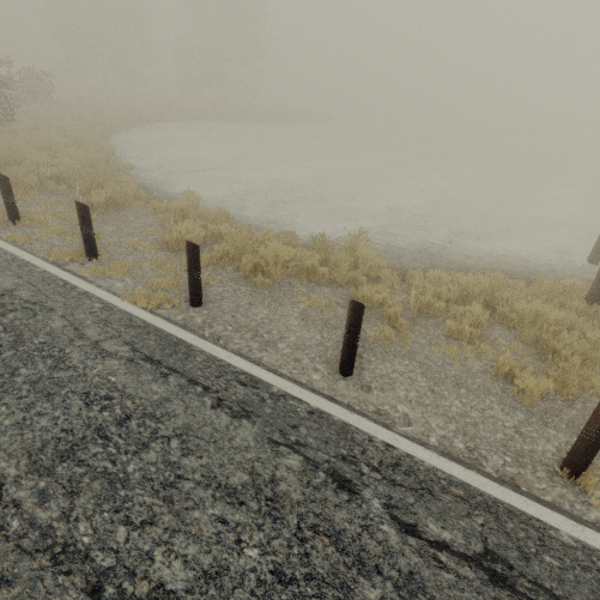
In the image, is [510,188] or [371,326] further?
[510,188]

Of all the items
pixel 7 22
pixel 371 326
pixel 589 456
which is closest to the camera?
pixel 589 456

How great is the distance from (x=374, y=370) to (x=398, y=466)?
1.56 m

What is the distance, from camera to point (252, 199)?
41.1 feet

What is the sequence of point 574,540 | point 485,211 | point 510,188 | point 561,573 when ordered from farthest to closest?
point 510,188 → point 485,211 → point 574,540 → point 561,573

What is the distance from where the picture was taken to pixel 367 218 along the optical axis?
38.5 ft

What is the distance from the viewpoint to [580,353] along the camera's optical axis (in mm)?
5279

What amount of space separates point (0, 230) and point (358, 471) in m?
8.30

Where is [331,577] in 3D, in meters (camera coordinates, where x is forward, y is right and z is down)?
(2.56, 0.21, 1.85)

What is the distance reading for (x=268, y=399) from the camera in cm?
405

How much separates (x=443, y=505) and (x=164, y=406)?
2.68 metres

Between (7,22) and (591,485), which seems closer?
(591,485)

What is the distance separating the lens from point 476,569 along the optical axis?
2.67 meters

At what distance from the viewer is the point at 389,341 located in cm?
544

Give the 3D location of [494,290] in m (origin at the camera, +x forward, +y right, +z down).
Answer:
(6.88, 3.59, -0.18)

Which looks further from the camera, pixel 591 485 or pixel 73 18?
pixel 73 18

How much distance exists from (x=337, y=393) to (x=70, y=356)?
9.84 ft

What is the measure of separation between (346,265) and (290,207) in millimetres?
5862

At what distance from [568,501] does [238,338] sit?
396 centimetres
